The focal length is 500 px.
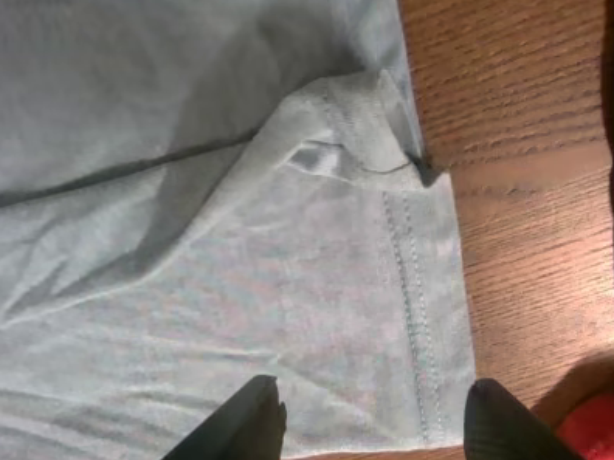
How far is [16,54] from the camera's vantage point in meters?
0.165

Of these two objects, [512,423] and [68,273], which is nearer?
[512,423]

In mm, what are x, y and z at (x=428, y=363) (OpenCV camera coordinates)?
(46, 50, 186)

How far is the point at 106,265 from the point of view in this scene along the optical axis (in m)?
0.187

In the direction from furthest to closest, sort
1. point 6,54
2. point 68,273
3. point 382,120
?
1. point 68,273
2. point 6,54
3. point 382,120

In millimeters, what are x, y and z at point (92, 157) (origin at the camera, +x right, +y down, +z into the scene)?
(-69, -24, 174)

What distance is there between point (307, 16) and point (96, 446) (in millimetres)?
186

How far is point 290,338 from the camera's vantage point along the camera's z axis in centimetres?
18.9

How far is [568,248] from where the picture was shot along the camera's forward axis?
0.541 feet

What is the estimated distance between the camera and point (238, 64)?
157mm

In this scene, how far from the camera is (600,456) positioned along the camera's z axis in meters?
0.169

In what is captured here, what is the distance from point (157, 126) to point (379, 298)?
0.094 m

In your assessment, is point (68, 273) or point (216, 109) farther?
point (68, 273)

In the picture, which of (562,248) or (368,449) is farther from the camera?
(368,449)

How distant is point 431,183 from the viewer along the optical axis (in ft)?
0.525

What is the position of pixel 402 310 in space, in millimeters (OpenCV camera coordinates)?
(35, 29, 181)

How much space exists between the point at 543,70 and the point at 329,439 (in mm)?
159

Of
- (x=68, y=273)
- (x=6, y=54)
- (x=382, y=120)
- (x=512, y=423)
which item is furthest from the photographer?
(x=68, y=273)

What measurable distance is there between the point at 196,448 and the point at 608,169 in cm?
15.0

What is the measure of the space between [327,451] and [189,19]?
16.8 centimetres

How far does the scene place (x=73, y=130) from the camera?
17.2 centimetres

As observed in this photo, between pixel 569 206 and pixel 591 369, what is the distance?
68 mm

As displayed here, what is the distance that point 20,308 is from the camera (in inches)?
7.74
